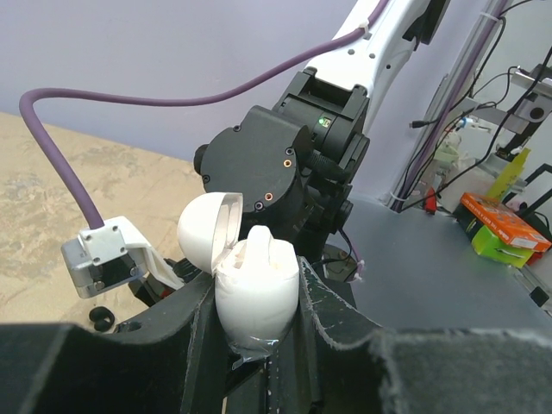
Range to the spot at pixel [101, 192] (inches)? 20.9 inches, roughly.
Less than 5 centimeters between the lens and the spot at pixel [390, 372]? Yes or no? Yes.
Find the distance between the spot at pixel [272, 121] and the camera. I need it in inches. About 7.7 inches from the camera.
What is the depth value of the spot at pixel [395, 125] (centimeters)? It's 72.3 centimeters away.
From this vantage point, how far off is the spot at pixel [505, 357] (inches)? Estimated at 1.3 inches.
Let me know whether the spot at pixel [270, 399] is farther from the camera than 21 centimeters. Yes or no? Yes.
